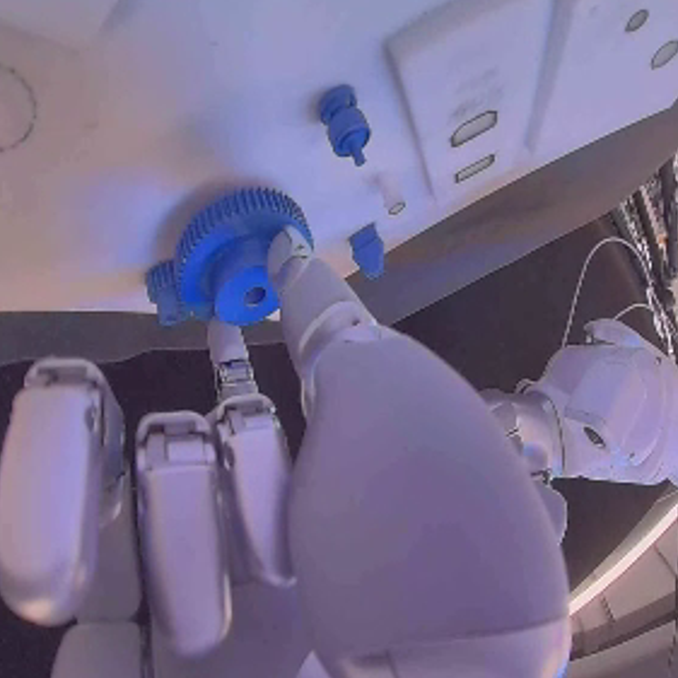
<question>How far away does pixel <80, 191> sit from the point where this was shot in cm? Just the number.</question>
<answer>8.3</answer>
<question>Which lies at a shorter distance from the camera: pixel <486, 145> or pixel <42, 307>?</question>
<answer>pixel <42, 307></answer>
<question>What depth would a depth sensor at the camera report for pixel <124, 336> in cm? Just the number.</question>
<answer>19.7</answer>
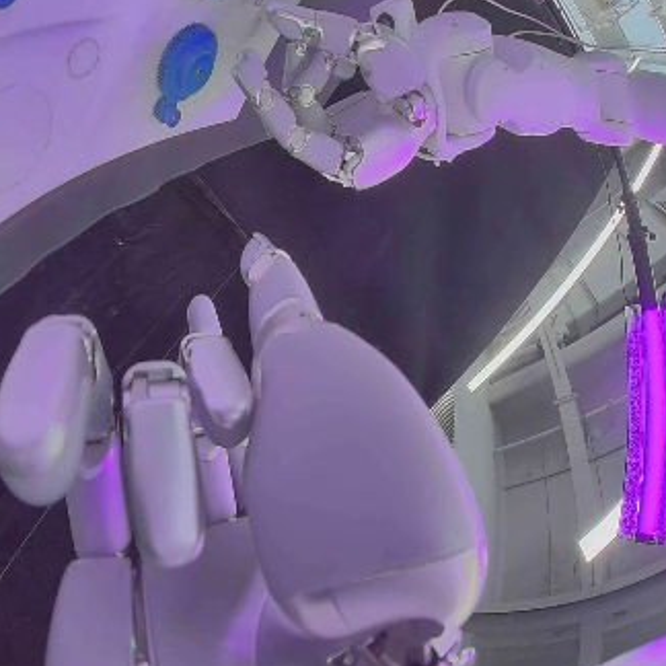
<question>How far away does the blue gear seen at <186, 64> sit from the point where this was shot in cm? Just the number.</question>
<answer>16.7</answer>
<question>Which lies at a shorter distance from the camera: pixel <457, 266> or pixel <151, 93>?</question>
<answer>pixel <151, 93></answer>
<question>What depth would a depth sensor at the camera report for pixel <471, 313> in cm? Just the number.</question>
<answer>118.3</answer>
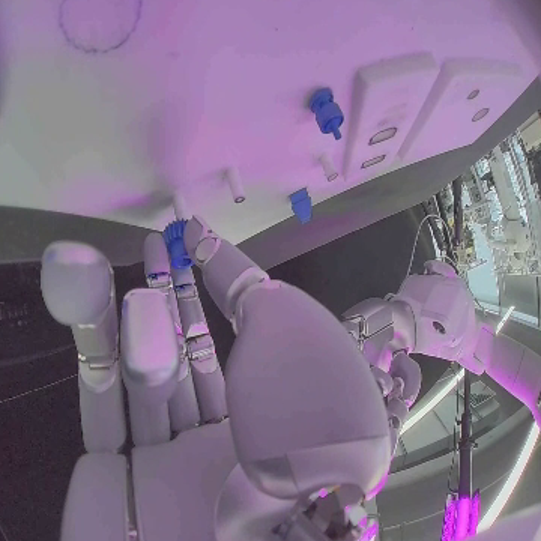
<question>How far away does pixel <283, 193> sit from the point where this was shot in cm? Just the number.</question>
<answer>20.2</answer>
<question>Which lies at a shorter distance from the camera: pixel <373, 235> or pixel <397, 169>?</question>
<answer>pixel <397, 169></answer>
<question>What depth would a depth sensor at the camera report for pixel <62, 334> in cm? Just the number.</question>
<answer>37.5</answer>
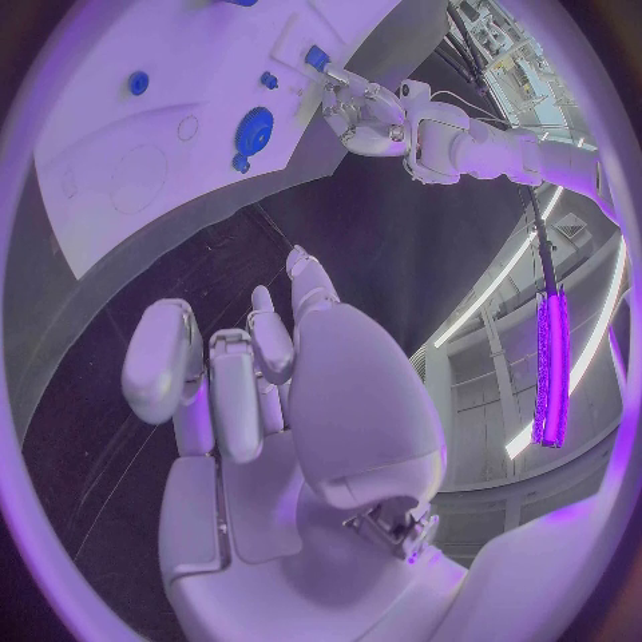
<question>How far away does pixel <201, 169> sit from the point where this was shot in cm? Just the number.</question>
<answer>17.1</answer>
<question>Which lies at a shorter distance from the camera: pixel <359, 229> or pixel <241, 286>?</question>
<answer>pixel <241, 286></answer>
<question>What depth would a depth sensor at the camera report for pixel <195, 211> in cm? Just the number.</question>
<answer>22.3</answer>
